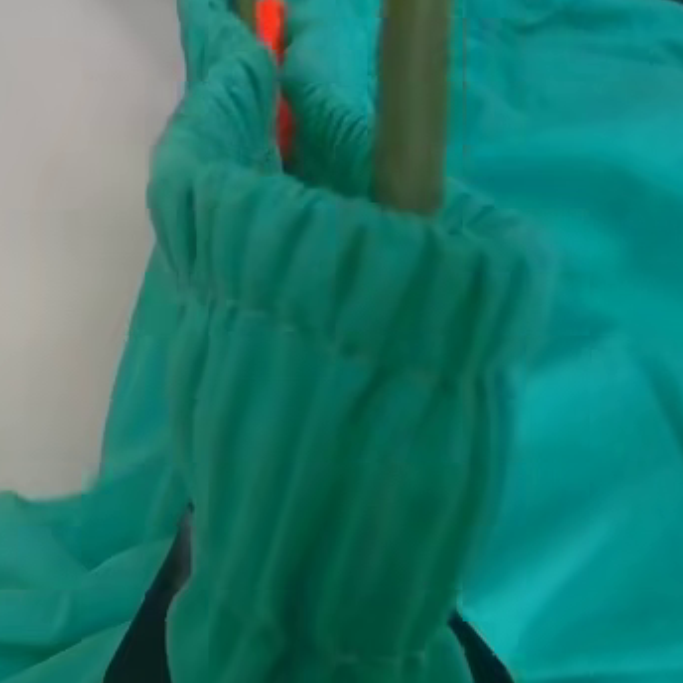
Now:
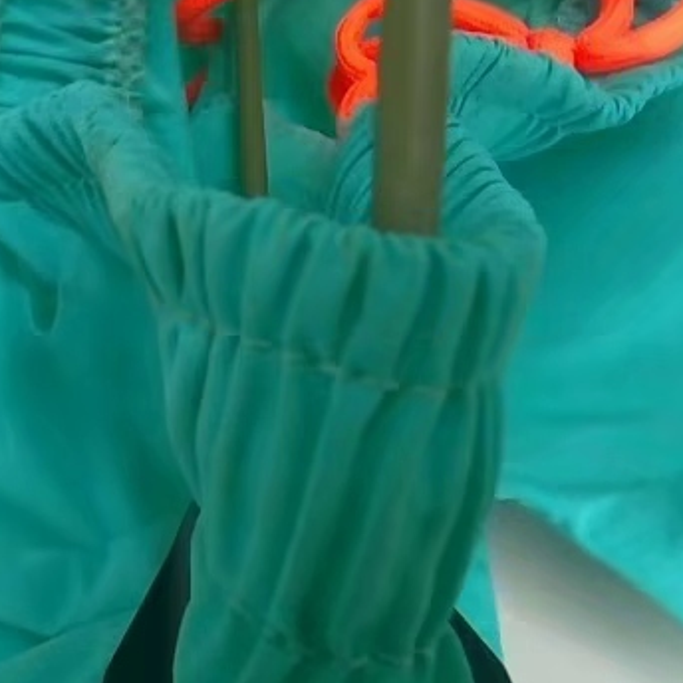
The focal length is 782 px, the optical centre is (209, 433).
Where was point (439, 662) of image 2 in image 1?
on the gripper
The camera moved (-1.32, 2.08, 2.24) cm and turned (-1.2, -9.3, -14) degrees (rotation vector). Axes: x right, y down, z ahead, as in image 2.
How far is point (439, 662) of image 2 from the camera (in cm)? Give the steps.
In image 1: it moves with the camera, so can't triangulate
Depth: about 6.0 cm
